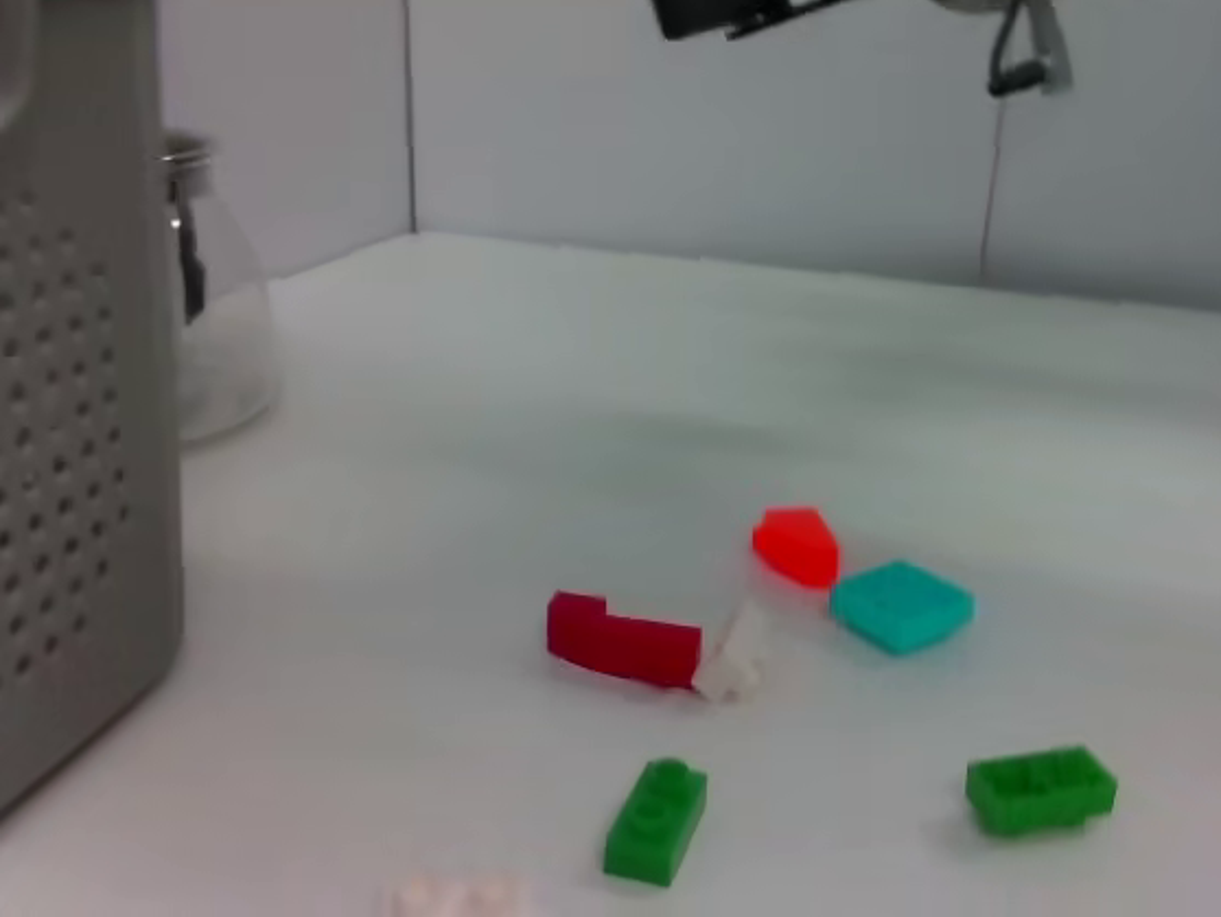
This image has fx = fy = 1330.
(1) As the image shows it, is the dark red block near (635, 648) left or right of the blue block near (891, 605)?
A. right B. left
Solution: B
(2) To put the green block near (648, 839) where the blue block near (891, 605) is, should it go right or left in the photo?
A. left B. right
Solution: B
(3) To reach the green block near (648, 839), which is stationary, would the bright red block near (795, 539) move closer to the camera or farther from the camera?
A. closer B. farther
Solution: A
(4) Assuming the bright red block near (795, 539) stays put, should the green block near (648, 839) be carried down or up in the picture to reach it?
A. up B. down
Solution: A
(5) Does the blue block near (891, 605) measure under 8 centimetres across?
A. Yes B. No
Solution: A
(6) The green block near (648, 839) is the goal: which vertical direction on screen gets the dark red block near (635, 648) there?
A. down B. up
Solution: A
(7) To put the blue block near (891, 605) at the green block near (648, 839), which way in the frame must it move? Choose up or down.
A. down B. up
Solution: A
